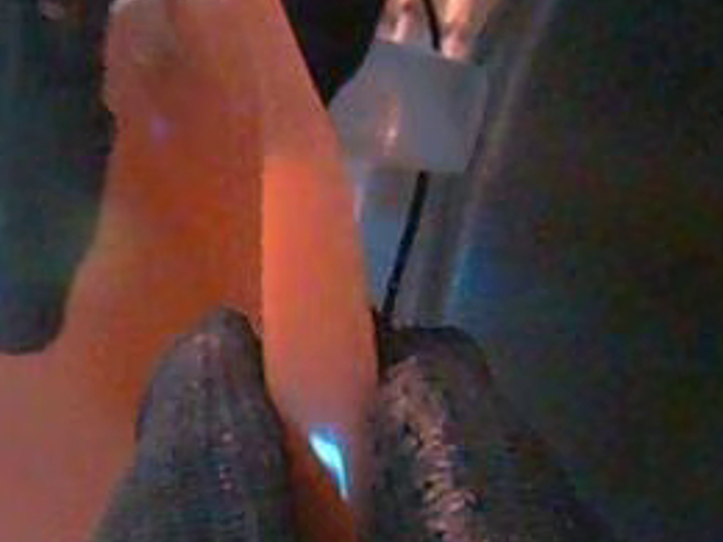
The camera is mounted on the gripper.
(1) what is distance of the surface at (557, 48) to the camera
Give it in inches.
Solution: 18.6 in.
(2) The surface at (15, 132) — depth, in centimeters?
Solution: 15.9 cm.
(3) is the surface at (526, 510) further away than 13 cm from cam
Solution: No.
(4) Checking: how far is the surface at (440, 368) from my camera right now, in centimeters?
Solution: 8.1 cm.
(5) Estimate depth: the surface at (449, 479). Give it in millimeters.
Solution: 69 mm.
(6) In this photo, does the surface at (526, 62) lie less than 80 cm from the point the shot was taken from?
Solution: Yes.
